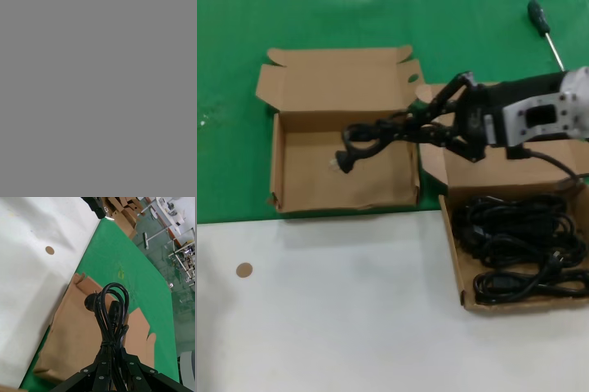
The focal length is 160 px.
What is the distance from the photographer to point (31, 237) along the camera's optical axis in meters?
0.42

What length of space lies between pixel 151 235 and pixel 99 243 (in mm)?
3519

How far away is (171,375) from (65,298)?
0.54 meters

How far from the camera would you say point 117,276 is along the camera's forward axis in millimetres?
615

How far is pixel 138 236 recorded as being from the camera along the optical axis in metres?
3.16

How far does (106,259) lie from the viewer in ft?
2.00

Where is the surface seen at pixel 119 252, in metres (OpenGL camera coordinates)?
(0.096, 0.185, -0.697)

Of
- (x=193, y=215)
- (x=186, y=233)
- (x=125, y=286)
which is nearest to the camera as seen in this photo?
(x=125, y=286)

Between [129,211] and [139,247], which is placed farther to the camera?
[139,247]

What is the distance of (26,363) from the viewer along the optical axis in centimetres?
30.3

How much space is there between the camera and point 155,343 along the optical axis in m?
0.62

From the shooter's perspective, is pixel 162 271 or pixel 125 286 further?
pixel 162 271

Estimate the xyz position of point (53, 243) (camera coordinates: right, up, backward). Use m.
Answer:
(-0.125, 0.147, -0.464)

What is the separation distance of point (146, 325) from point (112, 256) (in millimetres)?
299

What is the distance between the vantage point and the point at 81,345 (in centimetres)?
39.3

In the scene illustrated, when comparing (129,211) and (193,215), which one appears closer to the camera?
(129,211)

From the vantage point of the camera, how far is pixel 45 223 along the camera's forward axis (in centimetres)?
47.1

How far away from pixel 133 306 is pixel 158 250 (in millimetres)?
3470

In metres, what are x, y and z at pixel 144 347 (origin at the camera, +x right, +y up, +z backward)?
(0.168, -0.189, -0.556)

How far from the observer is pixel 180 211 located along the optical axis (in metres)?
2.73

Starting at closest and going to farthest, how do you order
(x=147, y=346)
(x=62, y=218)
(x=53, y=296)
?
1. (x=53, y=296)
2. (x=62, y=218)
3. (x=147, y=346)

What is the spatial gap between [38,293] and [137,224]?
3.51 m

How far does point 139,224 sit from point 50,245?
11.350 feet
